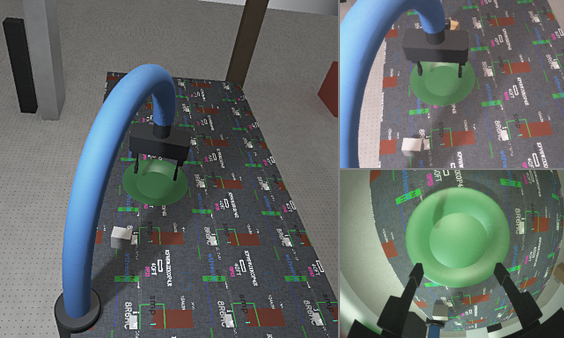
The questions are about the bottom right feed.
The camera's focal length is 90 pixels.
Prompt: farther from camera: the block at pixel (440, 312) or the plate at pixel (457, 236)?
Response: The more distant is the block.

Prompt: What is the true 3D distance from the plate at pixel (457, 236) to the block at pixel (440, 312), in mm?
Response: They're about 215 mm apart.

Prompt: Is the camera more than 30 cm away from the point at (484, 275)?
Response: No.

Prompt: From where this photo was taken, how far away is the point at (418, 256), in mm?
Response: That's 156 mm.

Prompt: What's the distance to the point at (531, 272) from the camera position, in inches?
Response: 7.6 in or so.

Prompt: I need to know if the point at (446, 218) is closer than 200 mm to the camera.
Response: Yes.

